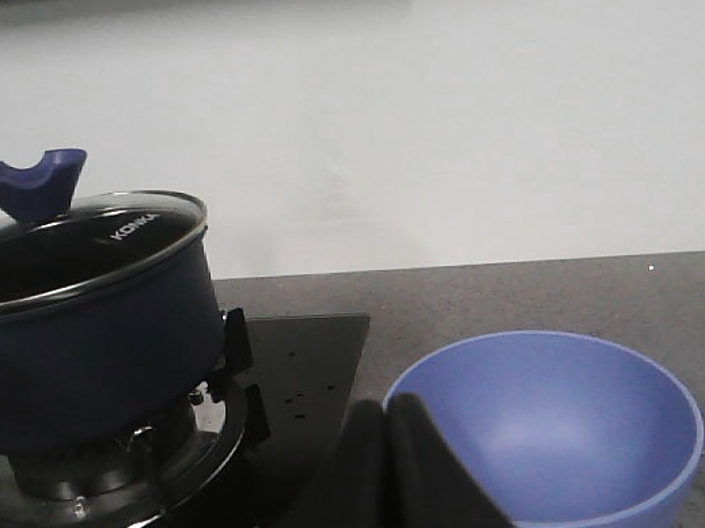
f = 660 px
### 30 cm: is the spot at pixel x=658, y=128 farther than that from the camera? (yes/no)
yes

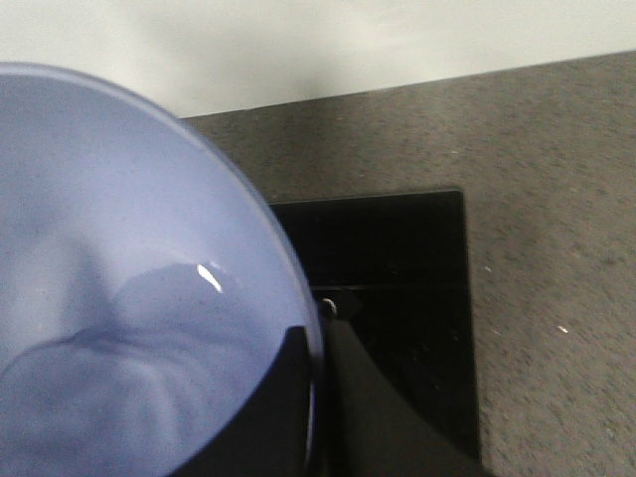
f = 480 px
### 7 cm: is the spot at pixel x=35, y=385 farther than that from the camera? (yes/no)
yes

